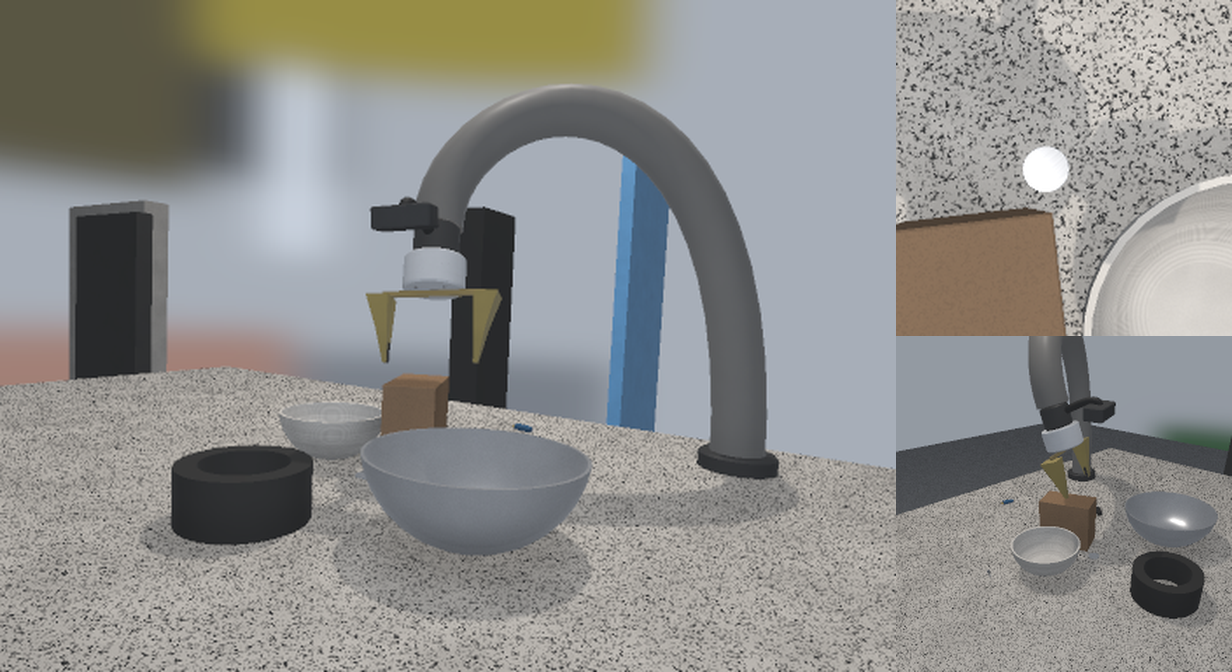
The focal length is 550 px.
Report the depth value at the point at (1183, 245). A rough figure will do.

The depth is 26 centimeters.

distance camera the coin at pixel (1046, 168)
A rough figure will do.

I'd estimate 26 centimeters.

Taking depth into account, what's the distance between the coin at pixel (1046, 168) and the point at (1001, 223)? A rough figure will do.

Roughly 10 centimeters in a straight line.

